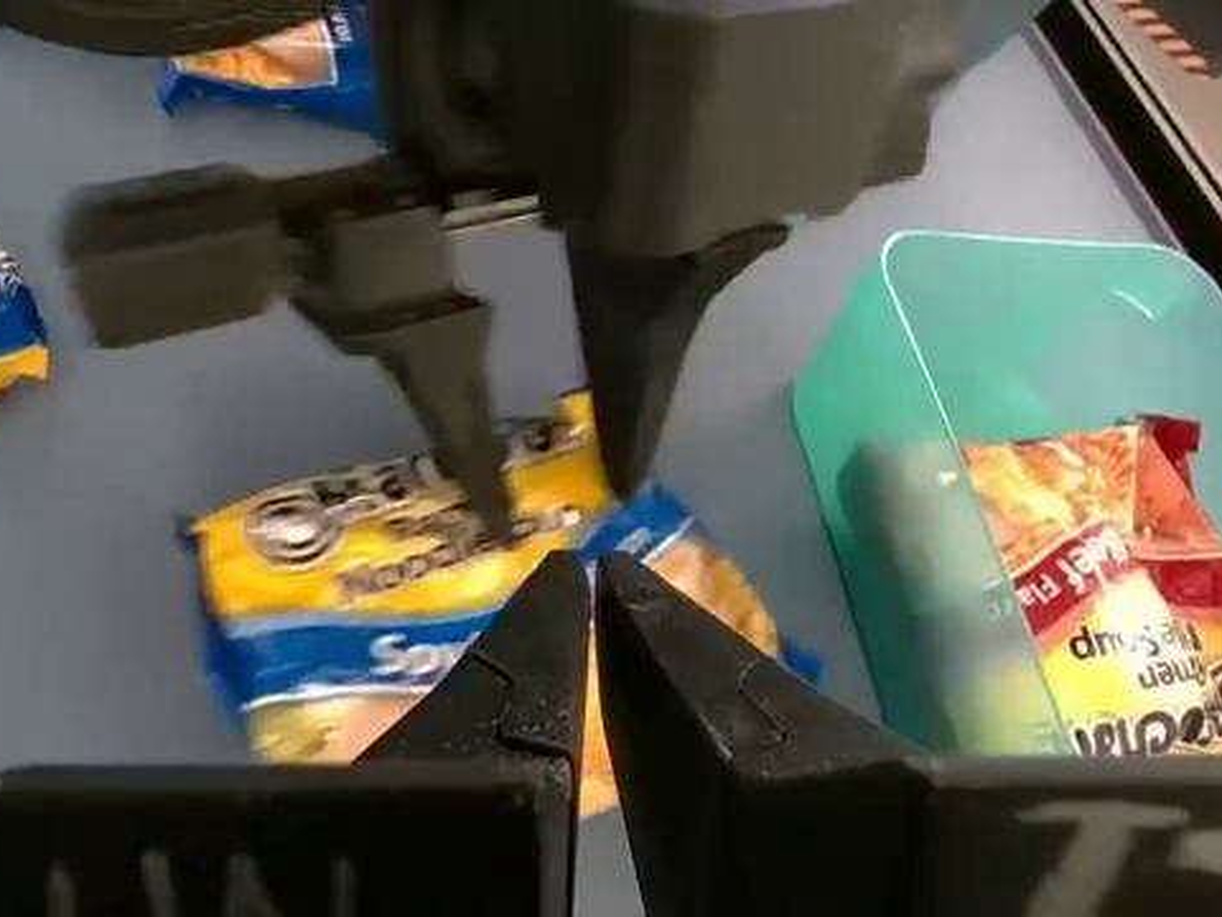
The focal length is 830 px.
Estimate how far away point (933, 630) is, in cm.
21.6
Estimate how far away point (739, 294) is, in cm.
29.9
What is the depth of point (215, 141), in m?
0.274
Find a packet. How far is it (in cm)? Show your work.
Pixel: (360, 576)
Edge pixels: (207, 642), (691, 520)
Apparent size = sqrt((691 - 207)**2 + (642 - 520)**2) = 499 px
True size ~ 12.2 cm
Depth = focal length * true size / apparent size = 830 * 12.2 / 499 = 20.3 cm
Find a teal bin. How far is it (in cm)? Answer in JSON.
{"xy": [1009, 340], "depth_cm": 28.2}
